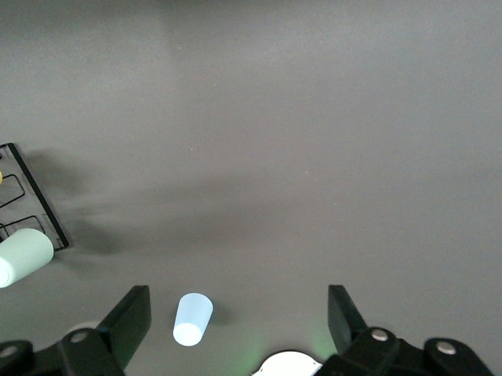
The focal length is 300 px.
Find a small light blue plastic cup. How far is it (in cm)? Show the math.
Location: (194, 312)
Endpoints: (183, 345), (200, 294)
Apparent size = sqrt((200 - 183)^2 + (345 - 294)^2) = 54 px
Actual size ≈ 10.7 cm
Distance from the camera = focal length * actual size / apparent size = 300 * 10.7 / 54 = 59.4 cm
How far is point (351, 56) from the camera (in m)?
0.505
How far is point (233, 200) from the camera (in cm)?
59.2
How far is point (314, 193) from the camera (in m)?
0.586
